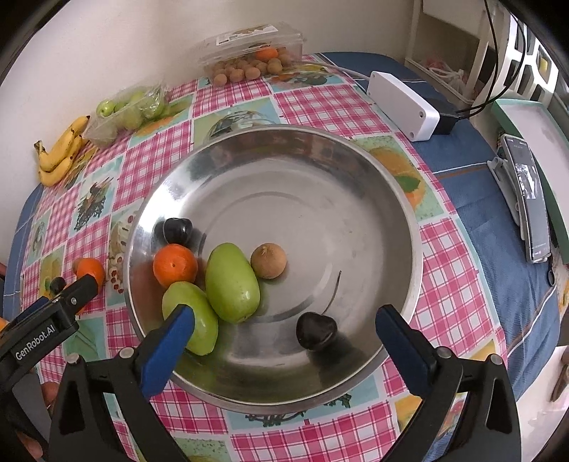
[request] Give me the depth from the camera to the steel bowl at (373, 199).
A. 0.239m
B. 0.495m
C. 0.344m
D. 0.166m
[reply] D
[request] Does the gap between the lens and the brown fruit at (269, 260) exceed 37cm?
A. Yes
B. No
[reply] B
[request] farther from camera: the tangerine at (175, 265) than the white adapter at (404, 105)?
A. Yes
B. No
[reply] B
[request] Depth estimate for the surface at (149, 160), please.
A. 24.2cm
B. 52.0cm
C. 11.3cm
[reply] A
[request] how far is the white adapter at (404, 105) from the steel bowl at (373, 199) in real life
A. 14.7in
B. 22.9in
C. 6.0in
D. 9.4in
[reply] C
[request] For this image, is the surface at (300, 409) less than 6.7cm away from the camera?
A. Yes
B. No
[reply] B
